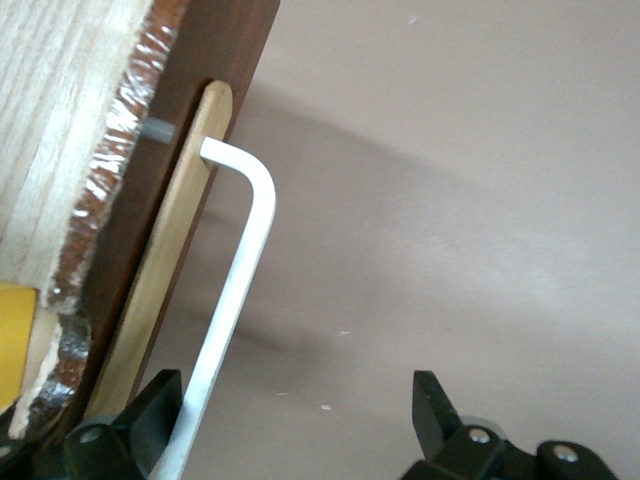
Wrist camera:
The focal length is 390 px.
What's the z-distance of pixel (513, 16) from the camera? I need it in mm. Number only.
287
Tell which is farther away: the handle @ (235, 290) or pixel (560, 89). (Use 'not visible' if it's out of view.)
pixel (560, 89)
